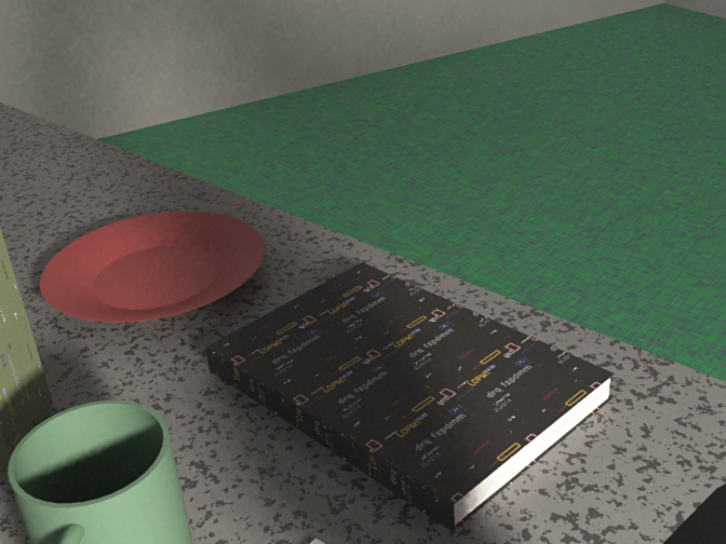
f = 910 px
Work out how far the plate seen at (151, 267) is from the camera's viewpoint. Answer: ~81.6 cm
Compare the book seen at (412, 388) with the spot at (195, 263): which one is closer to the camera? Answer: the book seen at (412, 388)
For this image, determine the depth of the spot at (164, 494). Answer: ~47.8 cm
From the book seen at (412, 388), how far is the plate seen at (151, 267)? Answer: ~31.6 cm
